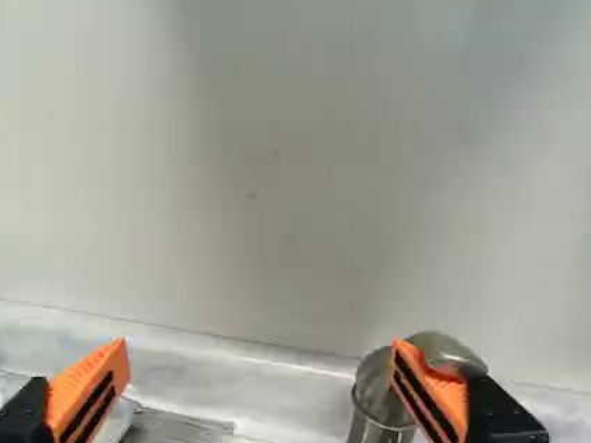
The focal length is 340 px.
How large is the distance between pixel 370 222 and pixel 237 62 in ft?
0.53

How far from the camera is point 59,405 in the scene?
10.7 centimetres

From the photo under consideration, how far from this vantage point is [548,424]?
0.31 metres

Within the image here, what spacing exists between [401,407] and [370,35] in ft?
0.79

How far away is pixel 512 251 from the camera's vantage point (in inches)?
11.26

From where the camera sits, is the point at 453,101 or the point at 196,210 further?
the point at 196,210

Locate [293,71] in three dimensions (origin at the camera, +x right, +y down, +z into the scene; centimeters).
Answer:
(-0.3, -10.6, 25.9)

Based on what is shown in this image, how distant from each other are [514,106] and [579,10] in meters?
0.06

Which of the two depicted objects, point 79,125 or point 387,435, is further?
point 79,125

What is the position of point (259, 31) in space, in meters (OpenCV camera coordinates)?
(-0.027, -0.131, 0.253)

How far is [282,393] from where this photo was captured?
34.0 cm

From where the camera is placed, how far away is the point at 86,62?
0.27 metres

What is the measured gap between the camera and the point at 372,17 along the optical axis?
0.24m

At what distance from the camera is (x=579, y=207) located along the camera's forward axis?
269 millimetres

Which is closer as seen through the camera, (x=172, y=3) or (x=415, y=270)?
(x=172, y=3)

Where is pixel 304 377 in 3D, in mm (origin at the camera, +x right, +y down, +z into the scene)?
(10, 162, 332)

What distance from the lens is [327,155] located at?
10.92 inches

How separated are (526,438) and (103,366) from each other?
0.534 ft

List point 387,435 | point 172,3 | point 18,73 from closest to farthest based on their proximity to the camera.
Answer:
point 387,435
point 172,3
point 18,73

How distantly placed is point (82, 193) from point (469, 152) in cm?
33.9

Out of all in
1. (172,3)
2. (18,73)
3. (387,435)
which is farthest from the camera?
(18,73)

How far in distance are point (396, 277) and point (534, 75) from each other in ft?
0.55

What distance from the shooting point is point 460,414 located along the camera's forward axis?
0.12m
